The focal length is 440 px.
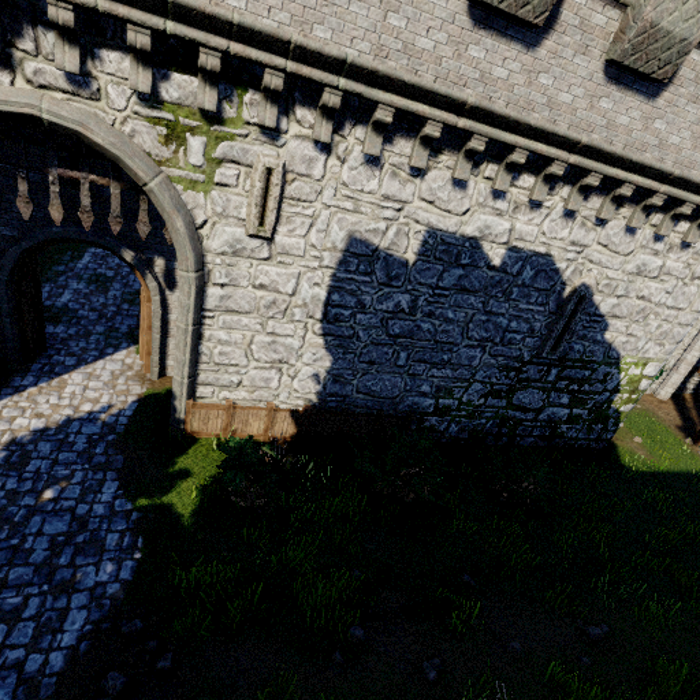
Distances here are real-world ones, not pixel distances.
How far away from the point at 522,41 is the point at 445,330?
233 inches

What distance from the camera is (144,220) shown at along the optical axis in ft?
29.0

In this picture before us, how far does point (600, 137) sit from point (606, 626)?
392 inches

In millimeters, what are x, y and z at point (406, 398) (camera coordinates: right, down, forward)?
(1578, 1383, 12135)

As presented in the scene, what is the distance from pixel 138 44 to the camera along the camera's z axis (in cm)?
676

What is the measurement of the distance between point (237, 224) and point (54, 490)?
639 cm

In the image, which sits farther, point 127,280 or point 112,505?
point 127,280

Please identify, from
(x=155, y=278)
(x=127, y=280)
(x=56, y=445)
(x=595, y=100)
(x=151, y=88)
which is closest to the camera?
(x=151, y=88)

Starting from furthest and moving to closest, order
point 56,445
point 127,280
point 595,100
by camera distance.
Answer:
point 127,280, point 56,445, point 595,100

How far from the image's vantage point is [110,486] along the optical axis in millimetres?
8948

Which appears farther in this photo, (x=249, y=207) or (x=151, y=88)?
(x=249, y=207)

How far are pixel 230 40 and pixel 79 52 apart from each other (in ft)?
7.38

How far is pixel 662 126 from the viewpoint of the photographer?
9.37 m

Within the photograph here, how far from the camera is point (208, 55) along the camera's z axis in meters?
7.04

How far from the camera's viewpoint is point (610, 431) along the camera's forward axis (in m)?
15.2

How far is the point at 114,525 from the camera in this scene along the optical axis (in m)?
8.19

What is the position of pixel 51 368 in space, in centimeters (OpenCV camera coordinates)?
(-804, 53, 1173)

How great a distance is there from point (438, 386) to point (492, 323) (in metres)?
2.23

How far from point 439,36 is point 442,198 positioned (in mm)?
2823

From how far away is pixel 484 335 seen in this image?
38.3 feet

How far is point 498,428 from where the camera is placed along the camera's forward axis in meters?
13.7

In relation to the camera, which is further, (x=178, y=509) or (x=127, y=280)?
(x=127, y=280)

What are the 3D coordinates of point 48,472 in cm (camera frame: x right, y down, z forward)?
(-621, 254, 886)
